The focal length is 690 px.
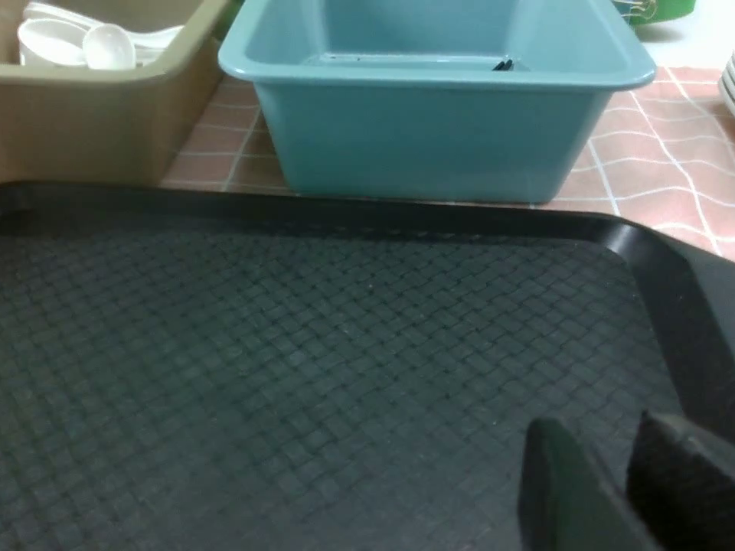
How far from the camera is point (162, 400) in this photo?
30.4cm

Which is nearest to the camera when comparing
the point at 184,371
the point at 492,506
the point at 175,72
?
the point at 492,506

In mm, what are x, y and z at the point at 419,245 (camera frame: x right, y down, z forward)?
(30, -17, 400)

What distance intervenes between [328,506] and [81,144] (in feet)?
0.86

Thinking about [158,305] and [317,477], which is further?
[158,305]

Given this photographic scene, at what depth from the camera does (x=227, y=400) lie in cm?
30.5

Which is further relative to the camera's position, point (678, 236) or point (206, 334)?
point (678, 236)

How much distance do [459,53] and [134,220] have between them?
0.36 m

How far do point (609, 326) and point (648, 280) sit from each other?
4.1 centimetres

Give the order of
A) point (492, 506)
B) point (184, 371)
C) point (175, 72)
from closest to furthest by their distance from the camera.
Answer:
1. point (492, 506)
2. point (184, 371)
3. point (175, 72)

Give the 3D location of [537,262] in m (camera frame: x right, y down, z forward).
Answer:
(0.095, -0.007, 0.390)

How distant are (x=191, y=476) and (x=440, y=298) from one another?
15.6 centimetres

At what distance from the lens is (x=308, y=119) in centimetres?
39.6

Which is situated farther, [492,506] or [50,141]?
[50,141]

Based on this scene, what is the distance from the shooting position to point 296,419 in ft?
0.97

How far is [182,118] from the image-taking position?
1.546 feet

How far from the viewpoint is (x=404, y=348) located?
0.33 m

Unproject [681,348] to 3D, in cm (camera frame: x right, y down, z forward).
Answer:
(14.4, 3.4, 32.3)

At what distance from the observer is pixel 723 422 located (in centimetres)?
28.1

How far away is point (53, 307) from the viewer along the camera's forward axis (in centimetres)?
35.0

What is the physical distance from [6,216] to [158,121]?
10.8 cm

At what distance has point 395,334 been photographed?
13.39 inches
